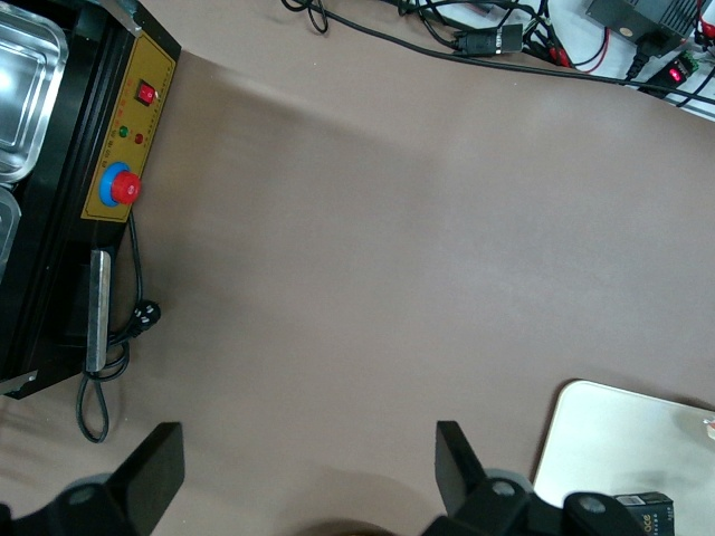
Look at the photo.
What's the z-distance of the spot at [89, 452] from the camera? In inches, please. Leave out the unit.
23.4

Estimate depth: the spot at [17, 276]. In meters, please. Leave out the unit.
0.402

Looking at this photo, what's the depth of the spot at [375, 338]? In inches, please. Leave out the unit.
23.4

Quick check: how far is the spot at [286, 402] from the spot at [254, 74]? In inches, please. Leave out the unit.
17.4

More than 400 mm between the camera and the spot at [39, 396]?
yes

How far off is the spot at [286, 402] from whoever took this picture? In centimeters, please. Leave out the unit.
59.7

